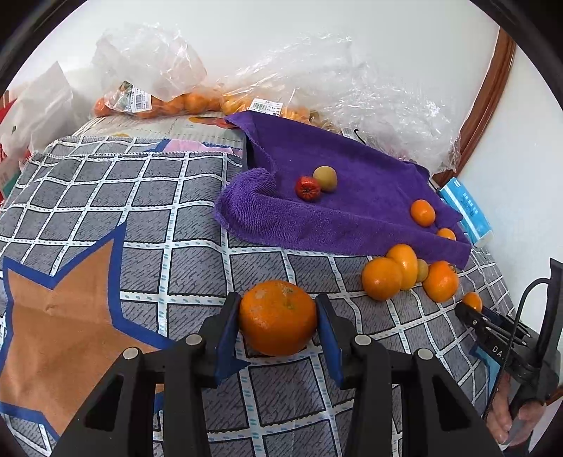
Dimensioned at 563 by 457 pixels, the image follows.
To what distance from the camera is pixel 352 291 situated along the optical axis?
0.15m

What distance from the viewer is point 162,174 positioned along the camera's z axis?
17.2 cm

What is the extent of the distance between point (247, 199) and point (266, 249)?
40mm

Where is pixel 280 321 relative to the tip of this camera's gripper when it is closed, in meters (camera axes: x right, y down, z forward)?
(0.001, 0.000, -0.037)

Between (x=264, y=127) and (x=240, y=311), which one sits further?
(x=264, y=127)

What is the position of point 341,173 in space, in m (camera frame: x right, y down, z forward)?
(0.087, -0.096, 0.273)

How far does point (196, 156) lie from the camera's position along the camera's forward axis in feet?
0.68

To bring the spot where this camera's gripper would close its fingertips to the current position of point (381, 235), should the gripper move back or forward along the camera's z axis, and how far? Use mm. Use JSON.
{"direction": "forward", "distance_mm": 37}

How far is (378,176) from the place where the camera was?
314mm

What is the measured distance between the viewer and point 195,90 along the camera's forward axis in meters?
0.29

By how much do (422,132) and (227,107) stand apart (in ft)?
1.21

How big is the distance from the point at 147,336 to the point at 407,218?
0.31 meters

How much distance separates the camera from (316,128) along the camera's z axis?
0.29m

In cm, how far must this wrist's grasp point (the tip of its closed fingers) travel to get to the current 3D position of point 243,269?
2.9

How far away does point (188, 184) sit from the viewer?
0.562ft

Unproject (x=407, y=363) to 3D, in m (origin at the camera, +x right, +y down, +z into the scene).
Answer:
(0.050, 0.046, 0.063)

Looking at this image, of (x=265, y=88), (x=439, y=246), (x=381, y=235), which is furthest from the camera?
(x=265, y=88)

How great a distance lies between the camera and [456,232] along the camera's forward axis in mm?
249

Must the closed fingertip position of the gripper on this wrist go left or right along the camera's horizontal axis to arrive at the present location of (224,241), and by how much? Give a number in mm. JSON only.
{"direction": "left", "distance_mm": 37}

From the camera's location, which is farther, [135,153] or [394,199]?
[394,199]

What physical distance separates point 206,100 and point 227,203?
288 mm

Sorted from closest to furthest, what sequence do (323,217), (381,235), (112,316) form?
1. (112,316)
2. (323,217)
3. (381,235)

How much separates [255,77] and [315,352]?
1.316 ft

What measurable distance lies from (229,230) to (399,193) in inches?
11.04

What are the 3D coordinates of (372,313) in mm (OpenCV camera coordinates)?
(70, 51, 144)

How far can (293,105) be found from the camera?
32.5 centimetres

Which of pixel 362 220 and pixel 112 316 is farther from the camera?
pixel 362 220
